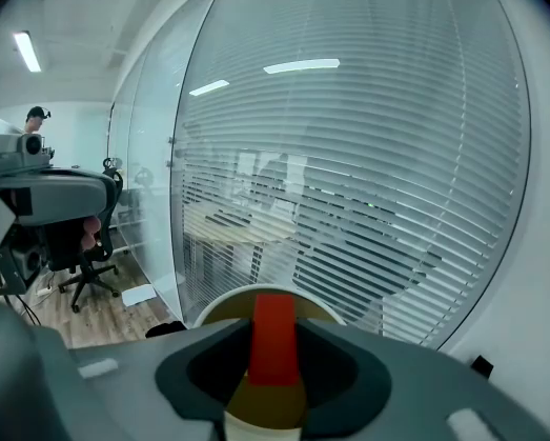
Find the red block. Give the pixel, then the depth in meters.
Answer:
[273,339], 0.092 meters

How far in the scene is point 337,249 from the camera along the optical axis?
0.342 m

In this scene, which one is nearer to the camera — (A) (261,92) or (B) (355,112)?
(B) (355,112)

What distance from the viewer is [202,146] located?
1.695ft

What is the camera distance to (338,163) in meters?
0.317

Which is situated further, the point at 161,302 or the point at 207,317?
the point at 161,302

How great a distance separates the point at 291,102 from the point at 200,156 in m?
0.361

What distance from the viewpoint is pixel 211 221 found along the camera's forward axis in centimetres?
53.8

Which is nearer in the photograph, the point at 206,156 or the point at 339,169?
the point at 339,169

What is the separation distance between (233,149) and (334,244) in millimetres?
381

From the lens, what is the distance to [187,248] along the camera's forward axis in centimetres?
65.5

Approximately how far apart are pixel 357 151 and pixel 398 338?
1.481ft

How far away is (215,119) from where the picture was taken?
0.472m

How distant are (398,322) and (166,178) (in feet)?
3.208

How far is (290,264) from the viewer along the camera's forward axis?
0.402 meters

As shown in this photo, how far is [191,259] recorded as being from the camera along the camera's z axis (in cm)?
65.1

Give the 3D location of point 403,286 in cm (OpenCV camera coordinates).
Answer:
(28.1, 13.8, 27.1)

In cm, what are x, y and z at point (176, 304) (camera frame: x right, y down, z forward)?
(-65.9, 54.2, 86.2)
